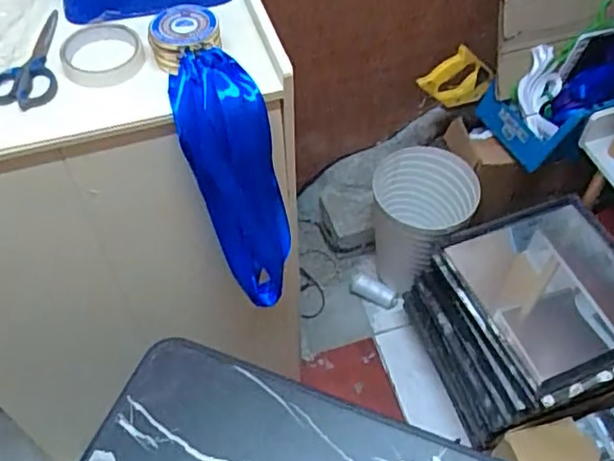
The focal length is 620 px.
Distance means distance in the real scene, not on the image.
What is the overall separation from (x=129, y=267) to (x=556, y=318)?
46.83 inches

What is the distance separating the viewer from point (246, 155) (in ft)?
2.464

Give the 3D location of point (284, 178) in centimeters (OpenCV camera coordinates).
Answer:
(-3.0, -7.1, 84.6)

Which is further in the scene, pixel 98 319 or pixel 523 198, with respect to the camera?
pixel 523 198

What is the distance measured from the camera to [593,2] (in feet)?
4.231

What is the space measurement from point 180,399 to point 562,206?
1.003m

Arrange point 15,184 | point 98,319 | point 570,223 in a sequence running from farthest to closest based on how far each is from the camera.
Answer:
point 570,223 > point 98,319 > point 15,184

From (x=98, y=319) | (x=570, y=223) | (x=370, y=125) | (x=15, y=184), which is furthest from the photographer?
(x=370, y=125)

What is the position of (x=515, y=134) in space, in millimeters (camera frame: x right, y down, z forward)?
(436, -200, 1287)

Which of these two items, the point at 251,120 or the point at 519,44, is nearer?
the point at 251,120

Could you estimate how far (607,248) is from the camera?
1247 mm

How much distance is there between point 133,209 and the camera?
30.45 inches

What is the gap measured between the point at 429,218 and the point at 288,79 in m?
0.631

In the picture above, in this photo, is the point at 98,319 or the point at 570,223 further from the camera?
the point at 570,223

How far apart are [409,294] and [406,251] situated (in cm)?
11.6

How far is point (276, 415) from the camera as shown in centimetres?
60.1

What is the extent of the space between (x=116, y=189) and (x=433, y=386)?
2.613ft

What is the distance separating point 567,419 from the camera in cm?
112.3

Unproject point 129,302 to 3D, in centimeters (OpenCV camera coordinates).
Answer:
(-26.1, 10.6, 92.7)

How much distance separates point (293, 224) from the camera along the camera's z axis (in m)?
0.900

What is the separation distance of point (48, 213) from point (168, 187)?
15.5 cm

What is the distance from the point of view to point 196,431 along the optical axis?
601 millimetres

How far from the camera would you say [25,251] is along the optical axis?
841mm
